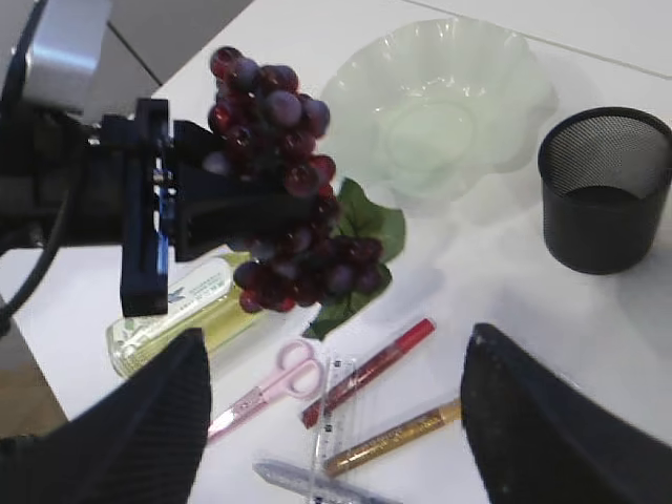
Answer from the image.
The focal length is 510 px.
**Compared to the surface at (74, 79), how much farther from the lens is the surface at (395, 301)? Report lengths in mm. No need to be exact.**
approximately 233 millimetres

